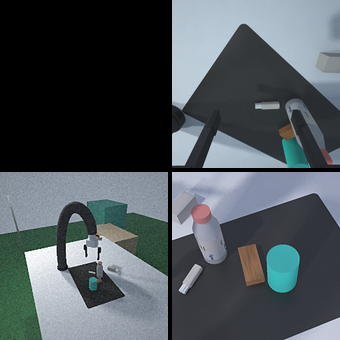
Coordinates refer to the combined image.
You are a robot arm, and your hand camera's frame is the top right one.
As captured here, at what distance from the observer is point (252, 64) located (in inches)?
8.73

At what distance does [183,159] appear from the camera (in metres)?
0.389

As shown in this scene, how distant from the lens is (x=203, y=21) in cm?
18.6

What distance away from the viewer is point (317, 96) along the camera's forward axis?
0.854 feet

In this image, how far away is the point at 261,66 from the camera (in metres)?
0.224

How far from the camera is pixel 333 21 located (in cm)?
18.6

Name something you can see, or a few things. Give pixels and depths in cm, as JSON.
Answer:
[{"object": "block", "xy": [329, 62], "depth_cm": 19.0}, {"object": "bottle", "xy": [311, 124], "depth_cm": 19.5}, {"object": "plug", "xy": [267, 105], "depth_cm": 25.5}, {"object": "cylinder", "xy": [294, 154], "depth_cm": 28.1}]

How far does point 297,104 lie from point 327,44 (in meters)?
0.133

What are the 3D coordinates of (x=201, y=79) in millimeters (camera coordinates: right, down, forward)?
(-119, -9, 238)

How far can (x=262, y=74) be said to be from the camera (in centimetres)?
23.3

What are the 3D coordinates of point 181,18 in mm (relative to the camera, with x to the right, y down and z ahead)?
(-124, -109, 184)

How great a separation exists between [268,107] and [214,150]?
0.845 feet

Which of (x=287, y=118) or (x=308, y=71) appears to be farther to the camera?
(x=287, y=118)

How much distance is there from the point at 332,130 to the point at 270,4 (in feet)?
1.174

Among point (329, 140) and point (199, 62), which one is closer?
point (199, 62)

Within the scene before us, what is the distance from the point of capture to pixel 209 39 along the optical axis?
0.200 meters

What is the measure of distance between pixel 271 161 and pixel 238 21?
447 millimetres

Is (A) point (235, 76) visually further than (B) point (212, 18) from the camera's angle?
Yes
